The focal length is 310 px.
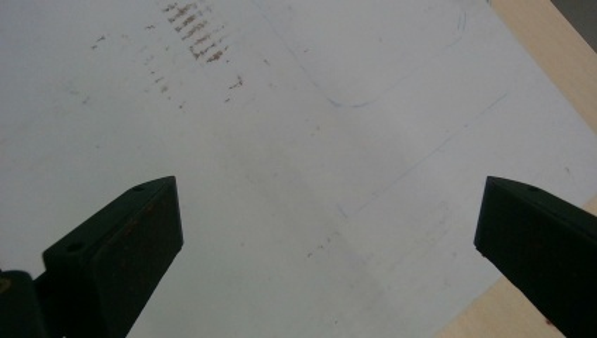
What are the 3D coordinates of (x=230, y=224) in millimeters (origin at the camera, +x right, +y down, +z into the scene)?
(-57, 47, 259)

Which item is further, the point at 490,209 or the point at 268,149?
the point at 268,149

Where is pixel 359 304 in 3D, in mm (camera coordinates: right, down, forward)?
(52, 114, 255)

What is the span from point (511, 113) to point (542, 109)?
0.033 meters

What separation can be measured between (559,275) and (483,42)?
1.011ft

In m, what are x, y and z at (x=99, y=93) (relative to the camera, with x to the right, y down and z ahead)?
(-0.176, -0.067, 0.270)

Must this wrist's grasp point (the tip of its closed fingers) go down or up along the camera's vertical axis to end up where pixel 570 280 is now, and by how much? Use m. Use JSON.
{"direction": "down", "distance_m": 0.018}

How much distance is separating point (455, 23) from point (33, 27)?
400 millimetres

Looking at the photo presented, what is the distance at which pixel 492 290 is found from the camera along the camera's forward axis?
0.265 metres

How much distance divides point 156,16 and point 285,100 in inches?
5.73

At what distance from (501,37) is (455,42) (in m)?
0.051

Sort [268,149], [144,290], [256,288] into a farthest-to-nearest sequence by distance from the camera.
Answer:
[268,149] → [256,288] → [144,290]

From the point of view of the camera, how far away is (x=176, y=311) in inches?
9.63

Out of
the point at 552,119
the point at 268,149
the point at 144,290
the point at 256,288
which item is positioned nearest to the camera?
the point at 144,290

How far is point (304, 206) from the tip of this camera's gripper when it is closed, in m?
0.156

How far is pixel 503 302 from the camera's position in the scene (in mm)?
264

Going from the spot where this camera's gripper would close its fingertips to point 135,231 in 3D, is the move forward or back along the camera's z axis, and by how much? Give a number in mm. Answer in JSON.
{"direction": "back", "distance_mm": 43}

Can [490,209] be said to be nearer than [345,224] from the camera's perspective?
Yes

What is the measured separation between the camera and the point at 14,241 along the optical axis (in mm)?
245

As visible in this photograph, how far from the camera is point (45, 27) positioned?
0.276 m

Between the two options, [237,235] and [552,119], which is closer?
[237,235]

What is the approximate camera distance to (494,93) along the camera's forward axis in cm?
29.7

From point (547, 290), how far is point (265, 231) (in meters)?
0.208

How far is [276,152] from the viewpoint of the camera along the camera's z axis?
27.2 cm

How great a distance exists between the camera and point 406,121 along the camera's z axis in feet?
0.936

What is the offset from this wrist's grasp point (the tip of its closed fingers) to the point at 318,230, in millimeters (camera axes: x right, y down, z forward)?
(9, 46, 151)

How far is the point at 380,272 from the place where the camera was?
0.855 ft
